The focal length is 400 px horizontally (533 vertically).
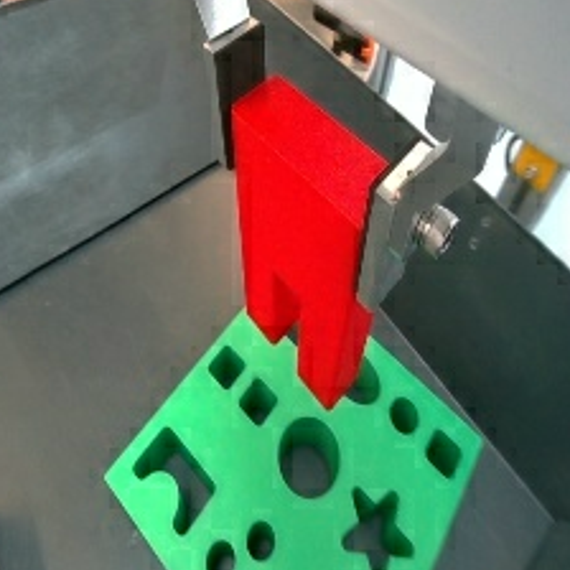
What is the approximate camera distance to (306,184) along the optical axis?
0.13 metres

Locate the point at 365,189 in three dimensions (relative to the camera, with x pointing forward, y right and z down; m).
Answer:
(0.129, 0.026, -0.023)

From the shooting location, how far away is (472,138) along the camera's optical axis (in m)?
0.09

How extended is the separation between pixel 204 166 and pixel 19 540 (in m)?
0.38

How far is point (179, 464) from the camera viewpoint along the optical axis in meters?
0.37

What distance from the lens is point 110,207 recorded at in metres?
0.49

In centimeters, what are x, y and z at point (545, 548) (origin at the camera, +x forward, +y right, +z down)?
(35.4, 23.5, 17.8)

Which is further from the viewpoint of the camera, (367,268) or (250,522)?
(250,522)

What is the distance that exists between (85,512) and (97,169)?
11.76 inches

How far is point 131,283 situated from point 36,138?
16.7cm

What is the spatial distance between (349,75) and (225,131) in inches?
12.70

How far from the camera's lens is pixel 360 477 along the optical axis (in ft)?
1.08

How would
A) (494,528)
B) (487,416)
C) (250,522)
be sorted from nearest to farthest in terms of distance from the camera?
(250,522), (494,528), (487,416)

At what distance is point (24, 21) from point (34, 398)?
1.048 ft

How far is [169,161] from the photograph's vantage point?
1.740 ft

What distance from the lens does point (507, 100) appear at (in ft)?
0.22

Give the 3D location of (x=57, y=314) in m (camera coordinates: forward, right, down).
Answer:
(0.439, -0.253, 0.024)

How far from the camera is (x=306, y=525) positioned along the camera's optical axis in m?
0.31

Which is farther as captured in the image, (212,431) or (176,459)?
(176,459)

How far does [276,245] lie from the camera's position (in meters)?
0.17

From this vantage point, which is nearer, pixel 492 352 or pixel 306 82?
pixel 492 352

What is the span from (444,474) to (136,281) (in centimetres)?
36.3

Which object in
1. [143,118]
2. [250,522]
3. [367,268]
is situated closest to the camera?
[367,268]
